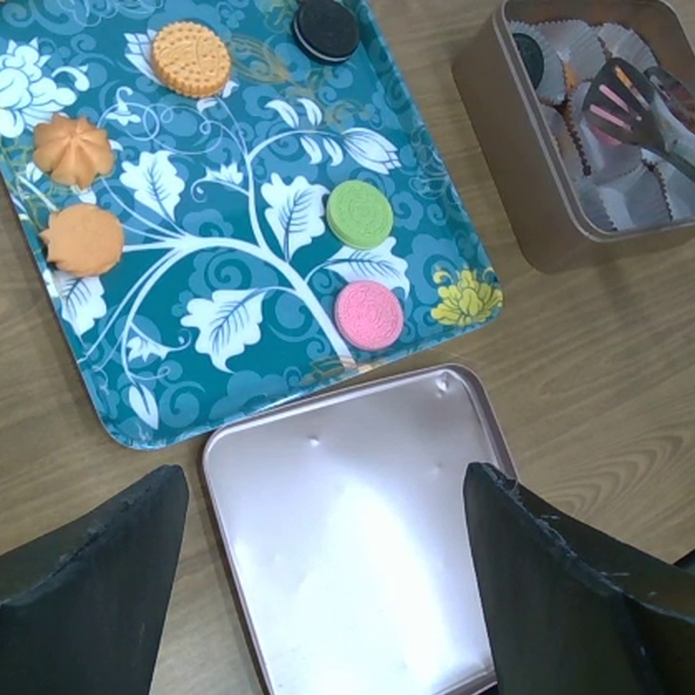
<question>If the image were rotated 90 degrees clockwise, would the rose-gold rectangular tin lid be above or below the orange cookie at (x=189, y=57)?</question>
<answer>Below</answer>
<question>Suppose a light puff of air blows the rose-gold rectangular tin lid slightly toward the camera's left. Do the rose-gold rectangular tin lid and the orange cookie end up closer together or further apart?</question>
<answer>Closer together</answer>
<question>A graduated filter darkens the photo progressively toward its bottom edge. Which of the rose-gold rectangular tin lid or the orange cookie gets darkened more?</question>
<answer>The rose-gold rectangular tin lid</answer>
